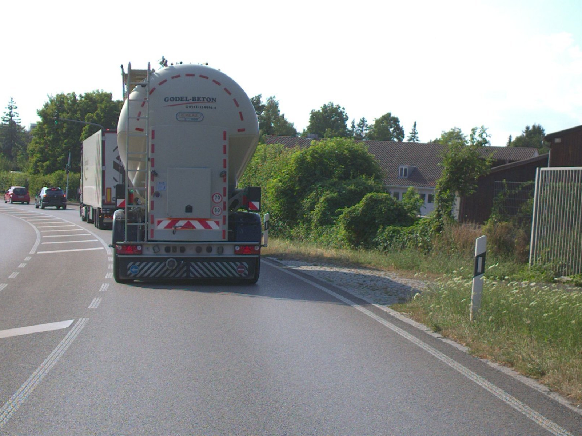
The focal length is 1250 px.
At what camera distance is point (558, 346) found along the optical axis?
12.2 m

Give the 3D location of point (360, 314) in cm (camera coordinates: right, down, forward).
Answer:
(92, 127, 1642)

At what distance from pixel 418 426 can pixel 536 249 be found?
21.7 meters

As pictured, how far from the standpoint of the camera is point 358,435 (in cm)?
808

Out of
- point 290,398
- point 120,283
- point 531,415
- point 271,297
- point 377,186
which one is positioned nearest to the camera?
point 531,415

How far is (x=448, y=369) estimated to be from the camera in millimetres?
11241

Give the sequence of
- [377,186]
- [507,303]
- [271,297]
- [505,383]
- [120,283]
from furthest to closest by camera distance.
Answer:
[377,186] > [120,283] > [271,297] > [507,303] > [505,383]

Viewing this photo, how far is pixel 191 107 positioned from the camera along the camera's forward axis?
2096cm

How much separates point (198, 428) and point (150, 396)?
1.37 metres

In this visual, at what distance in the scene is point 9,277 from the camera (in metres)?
22.3

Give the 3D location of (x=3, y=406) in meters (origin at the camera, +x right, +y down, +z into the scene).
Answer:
(-2.06, 1.34, 8.90)

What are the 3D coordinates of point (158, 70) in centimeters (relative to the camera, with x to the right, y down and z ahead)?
(-225, -249, 2117)

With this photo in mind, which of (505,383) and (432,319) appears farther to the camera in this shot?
(432,319)

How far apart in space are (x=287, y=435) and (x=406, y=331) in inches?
258

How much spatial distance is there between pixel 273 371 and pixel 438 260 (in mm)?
17927

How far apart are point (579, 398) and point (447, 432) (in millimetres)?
1774

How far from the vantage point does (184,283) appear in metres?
21.5

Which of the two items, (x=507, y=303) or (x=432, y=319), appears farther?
(x=432, y=319)

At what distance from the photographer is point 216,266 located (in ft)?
68.0

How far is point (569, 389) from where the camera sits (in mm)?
9918

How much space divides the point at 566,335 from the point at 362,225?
76.0ft

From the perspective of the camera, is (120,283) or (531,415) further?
(120,283)

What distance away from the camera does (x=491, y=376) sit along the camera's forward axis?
10.8 meters
